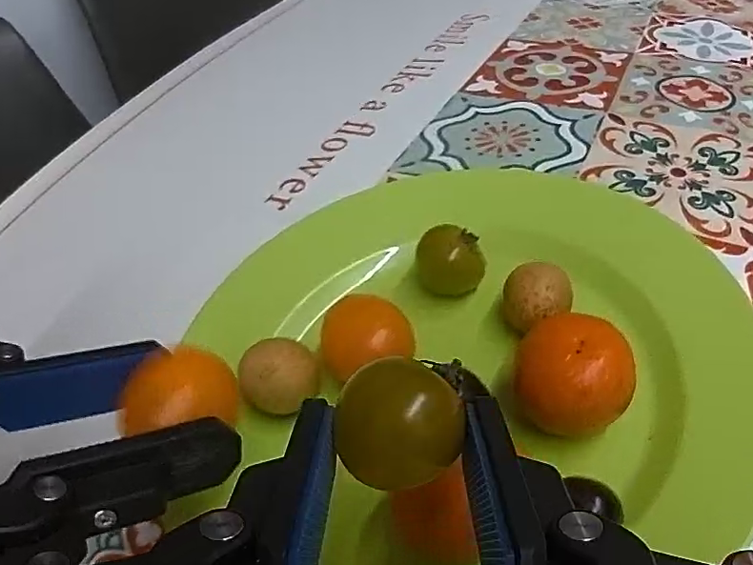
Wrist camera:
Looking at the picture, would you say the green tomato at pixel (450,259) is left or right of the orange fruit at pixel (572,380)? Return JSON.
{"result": "left"}

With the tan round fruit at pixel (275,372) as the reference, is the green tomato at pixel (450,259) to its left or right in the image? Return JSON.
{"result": "right"}

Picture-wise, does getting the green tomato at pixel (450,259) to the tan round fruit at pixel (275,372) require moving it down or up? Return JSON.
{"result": "down"}

